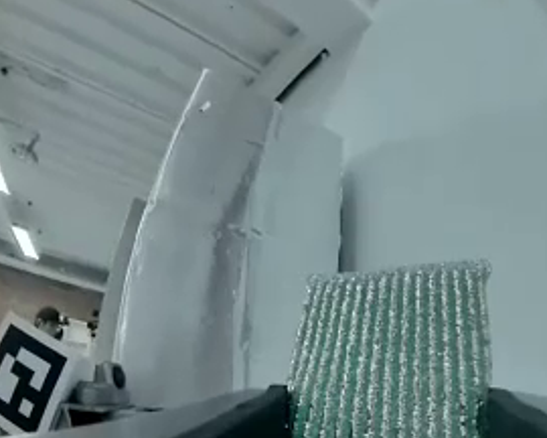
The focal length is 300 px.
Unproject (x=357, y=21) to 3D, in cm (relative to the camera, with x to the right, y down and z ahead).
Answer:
(27.8, -77.8, 106.1)

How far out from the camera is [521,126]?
1.293 ft

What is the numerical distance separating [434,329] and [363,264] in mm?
555

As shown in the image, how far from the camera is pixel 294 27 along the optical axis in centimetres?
137.3

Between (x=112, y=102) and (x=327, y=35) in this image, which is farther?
(x=112, y=102)

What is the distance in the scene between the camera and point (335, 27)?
1111mm

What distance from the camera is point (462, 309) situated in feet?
0.292

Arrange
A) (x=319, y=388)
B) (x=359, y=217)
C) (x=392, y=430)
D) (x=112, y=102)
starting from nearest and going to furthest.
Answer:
(x=392, y=430) → (x=319, y=388) → (x=359, y=217) → (x=112, y=102)

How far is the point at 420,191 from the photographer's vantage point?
55.4 centimetres

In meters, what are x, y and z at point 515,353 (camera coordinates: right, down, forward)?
(0.312, 0.185, 0.297)

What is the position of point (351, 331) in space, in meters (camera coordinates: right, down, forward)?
(0.027, 0.041, 0.104)

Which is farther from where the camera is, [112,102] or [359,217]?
[112,102]

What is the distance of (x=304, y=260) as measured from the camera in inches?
21.87

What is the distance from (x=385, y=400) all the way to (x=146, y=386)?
39.0cm

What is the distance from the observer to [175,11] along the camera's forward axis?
1432 mm

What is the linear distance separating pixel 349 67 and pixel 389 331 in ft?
3.712

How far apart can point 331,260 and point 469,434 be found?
0.522 meters

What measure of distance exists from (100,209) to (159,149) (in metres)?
1.412

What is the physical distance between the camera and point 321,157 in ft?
2.265

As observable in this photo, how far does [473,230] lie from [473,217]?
2.2 centimetres

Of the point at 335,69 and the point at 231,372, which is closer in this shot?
the point at 231,372

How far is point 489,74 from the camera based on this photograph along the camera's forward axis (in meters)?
0.490

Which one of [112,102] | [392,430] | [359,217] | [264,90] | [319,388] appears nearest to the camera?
[392,430]
